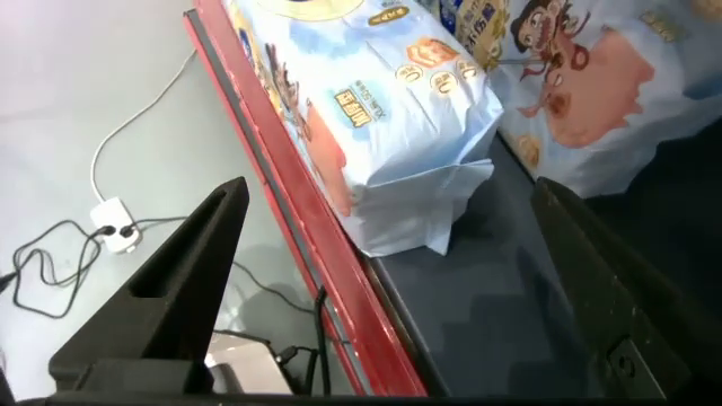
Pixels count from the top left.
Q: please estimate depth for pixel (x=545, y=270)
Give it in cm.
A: 22.2 cm
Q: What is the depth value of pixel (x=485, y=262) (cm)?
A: 22.5 cm
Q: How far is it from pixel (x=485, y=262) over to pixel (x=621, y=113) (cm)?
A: 10.5 cm
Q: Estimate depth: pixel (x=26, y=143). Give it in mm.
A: 1328 mm
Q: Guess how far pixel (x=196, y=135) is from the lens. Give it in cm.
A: 133.3 cm
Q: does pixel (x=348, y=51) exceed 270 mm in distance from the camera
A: no
